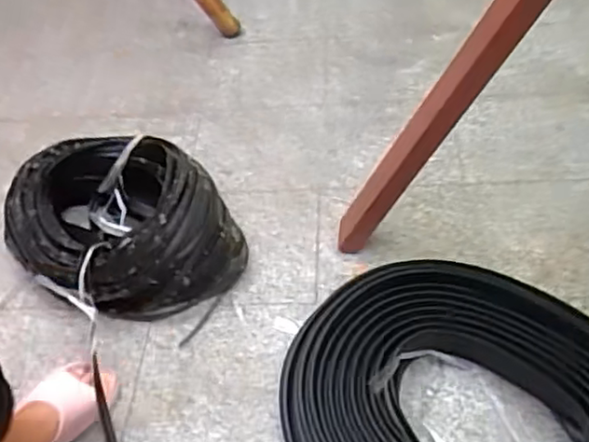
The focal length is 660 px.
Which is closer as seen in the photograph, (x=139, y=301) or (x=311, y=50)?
(x=139, y=301)

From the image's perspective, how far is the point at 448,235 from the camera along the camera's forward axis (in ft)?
4.142

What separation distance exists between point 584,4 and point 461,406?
1262 mm

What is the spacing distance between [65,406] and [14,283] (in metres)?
0.359

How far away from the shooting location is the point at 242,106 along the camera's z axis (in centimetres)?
157.8

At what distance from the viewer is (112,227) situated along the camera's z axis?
4.150 ft

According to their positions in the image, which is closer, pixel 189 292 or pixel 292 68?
pixel 189 292

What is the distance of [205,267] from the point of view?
1.151 metres

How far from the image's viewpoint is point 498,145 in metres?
1.456

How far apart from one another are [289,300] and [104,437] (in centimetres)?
38.0

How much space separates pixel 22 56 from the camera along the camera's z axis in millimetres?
1891

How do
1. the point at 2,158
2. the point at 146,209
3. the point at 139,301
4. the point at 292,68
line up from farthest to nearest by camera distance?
the point at 292,68, the point at 2,158, the point at 146,209, the point at 139,301

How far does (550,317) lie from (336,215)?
1.508 ft

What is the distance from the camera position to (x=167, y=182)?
1.184m

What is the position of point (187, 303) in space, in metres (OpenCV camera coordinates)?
(-0.190, 0.147, 1.173)

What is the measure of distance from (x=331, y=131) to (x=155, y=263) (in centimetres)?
59.5

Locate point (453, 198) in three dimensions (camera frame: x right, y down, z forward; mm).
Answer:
(322, -46, 1337)

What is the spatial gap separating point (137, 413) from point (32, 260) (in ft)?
1.124

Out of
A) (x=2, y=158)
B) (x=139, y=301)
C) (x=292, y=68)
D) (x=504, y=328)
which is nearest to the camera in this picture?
(x=504, y=328)

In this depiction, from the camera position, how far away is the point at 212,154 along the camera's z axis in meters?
1.455

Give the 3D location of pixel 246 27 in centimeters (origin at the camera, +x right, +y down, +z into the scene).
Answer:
(-13.1, -52.7, 179.0)

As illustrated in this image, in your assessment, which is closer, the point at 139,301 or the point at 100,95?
the point at 139,301

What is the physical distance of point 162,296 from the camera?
3.763 feet
